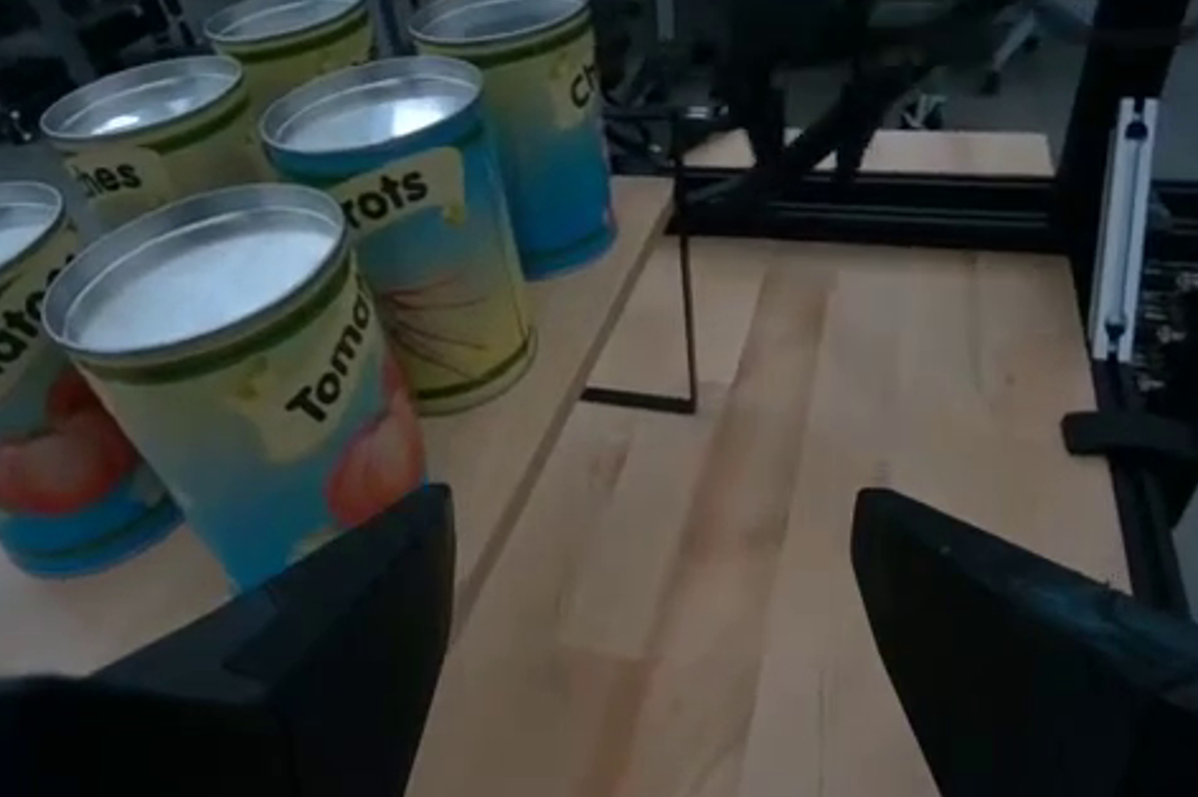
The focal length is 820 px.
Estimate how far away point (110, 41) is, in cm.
354.4
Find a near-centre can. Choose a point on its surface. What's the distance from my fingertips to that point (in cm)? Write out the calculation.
Where the fingertips would meet: at (668, 531), depth ≈ 11.0 cm
Near-centre can: at (374, 135), depth ≈ 22.9 cm
Ahead = object depth - fingertip depth = 22.9 - 11.0 = 11.9 cm
Right of the fingertips ≈ -7.1 cm
Down from the fingertips ≈ -8.9 cm
Straight-line distance = sqrt(ahead^2 + right^2 + down^2) = sqrt(11.9^2 + (-7.1)^2 + (-8.9)^2) = 16.5 cm
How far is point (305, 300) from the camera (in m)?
0.18
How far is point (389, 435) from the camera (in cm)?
21.1
